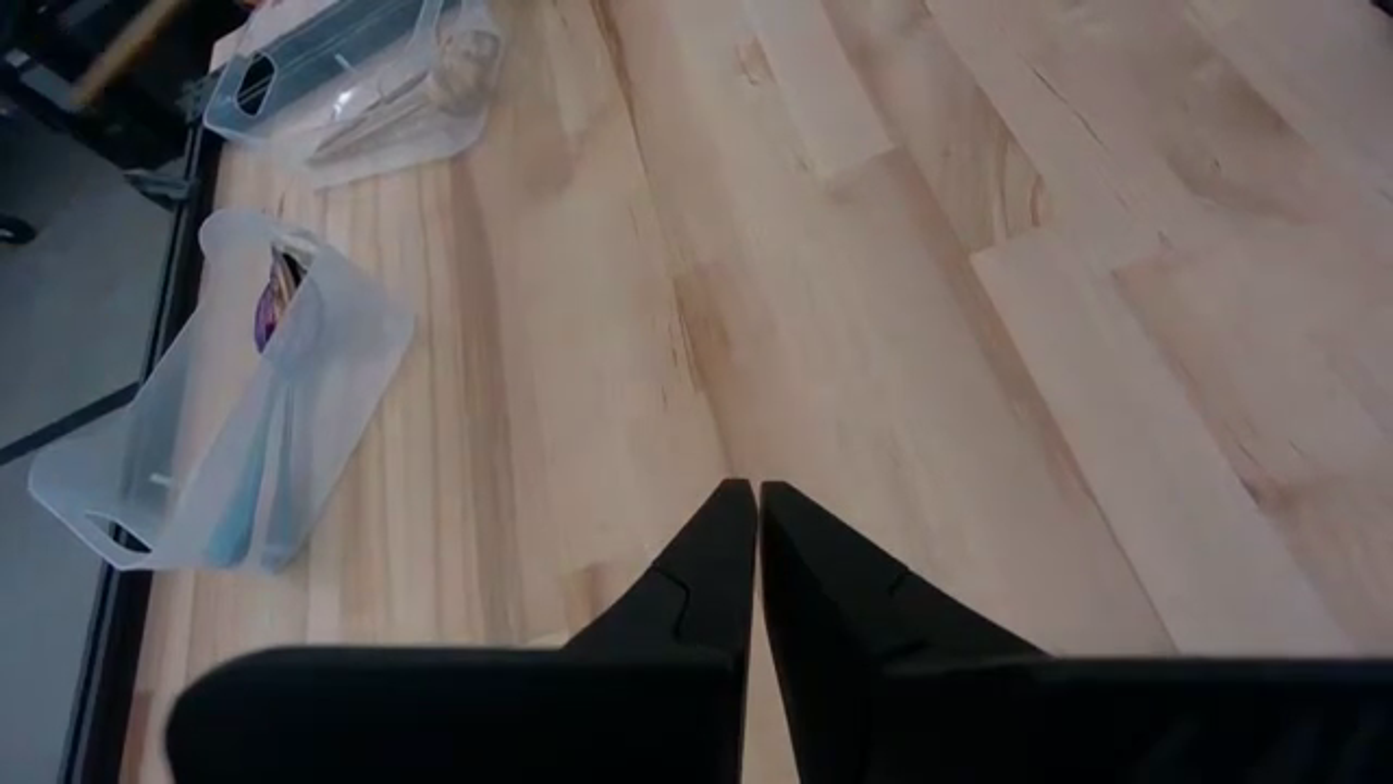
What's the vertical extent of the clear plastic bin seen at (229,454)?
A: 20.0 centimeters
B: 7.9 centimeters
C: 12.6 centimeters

B: 7.9 centimeters

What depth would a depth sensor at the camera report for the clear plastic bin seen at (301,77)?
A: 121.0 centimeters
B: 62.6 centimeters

B: 62.6 centimeters

